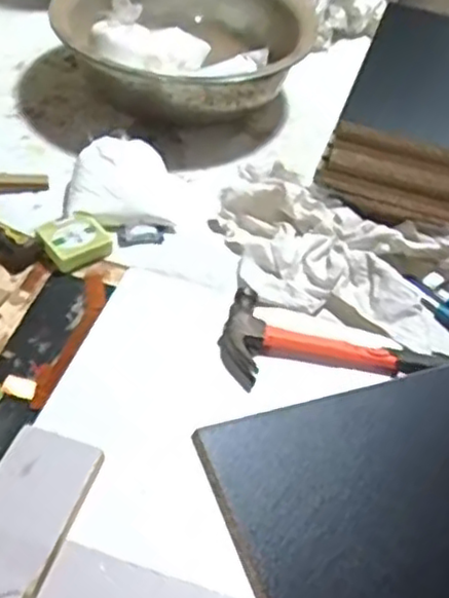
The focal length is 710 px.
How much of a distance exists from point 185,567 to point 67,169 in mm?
523

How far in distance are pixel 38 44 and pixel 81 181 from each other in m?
0.337

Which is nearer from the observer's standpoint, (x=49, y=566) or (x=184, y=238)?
(x=49, y=566)

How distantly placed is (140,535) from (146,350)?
0.682ft

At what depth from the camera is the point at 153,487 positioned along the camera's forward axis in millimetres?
569

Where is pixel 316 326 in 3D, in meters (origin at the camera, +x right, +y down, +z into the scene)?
(0.094, 0.028, 0.716)

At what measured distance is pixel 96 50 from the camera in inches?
37.64

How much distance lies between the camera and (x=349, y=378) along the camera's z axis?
683 mm

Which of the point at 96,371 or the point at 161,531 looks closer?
the point at 161,531

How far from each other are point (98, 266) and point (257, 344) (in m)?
0.212

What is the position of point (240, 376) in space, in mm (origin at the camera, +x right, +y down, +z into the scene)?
(15, 72, 659)

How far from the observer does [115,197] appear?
820mm

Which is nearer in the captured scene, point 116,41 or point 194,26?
point 116,41

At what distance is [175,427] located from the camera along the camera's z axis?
0.622 meters

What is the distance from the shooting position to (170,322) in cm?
72.5

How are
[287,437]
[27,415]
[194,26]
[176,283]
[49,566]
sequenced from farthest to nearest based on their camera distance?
[194,26] → [176,283] → [27,415] → [49,566] → [287,437]

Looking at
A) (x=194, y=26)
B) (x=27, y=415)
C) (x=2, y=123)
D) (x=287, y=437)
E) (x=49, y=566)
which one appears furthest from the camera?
(x=194, y=26)

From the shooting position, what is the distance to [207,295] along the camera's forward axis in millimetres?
746

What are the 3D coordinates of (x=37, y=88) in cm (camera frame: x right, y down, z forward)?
(-26.7, -30.1, 101.1)

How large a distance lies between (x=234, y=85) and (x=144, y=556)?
0.586 metres

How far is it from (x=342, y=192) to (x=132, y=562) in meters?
0.494

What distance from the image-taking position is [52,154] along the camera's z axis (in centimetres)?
89.0

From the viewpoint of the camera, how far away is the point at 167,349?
27.53 inches
